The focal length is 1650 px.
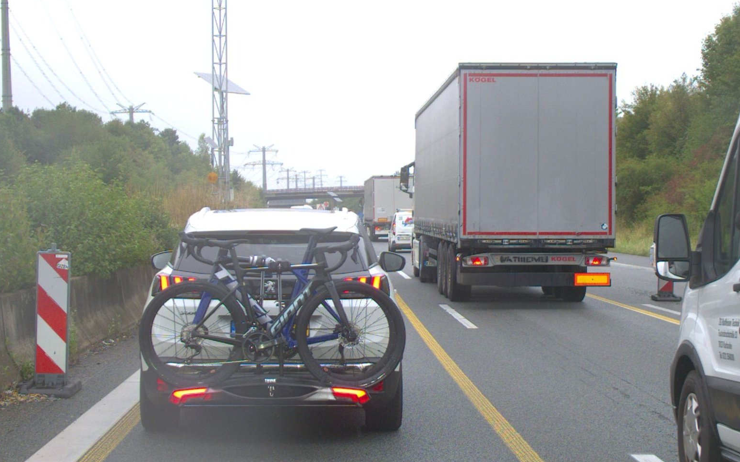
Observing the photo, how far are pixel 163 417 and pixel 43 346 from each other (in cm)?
302

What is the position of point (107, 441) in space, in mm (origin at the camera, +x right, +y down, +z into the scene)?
(-1794, 1425, 11204)

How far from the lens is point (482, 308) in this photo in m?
26.8

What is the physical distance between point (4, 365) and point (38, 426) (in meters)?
1.81

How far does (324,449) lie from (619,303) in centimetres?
1869

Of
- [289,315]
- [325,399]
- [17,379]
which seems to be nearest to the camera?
[325,399]

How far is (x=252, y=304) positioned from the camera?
33.6 ft

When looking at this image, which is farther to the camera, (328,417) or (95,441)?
(95,441)

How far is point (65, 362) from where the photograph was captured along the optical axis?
13.8m

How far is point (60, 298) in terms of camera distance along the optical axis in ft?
45.1

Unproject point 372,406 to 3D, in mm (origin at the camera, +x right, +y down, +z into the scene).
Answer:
(15, 1059, 9988)

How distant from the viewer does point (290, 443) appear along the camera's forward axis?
10.2 metres

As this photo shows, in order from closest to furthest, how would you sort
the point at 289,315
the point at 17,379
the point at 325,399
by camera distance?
the point at 325,399 < the point at 289,315 < the point at 17,379

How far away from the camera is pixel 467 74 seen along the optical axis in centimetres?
2827

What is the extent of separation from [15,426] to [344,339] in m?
2.74

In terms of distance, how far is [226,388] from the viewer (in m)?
9.97

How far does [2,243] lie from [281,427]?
18.3 feet

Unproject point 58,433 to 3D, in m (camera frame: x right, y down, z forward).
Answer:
(-2.15, 1.39, 11.32)

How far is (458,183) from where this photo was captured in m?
30.2

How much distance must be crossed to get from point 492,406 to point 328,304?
368cm

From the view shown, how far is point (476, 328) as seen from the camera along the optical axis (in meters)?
22.3

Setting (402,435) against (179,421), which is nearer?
(179,421)
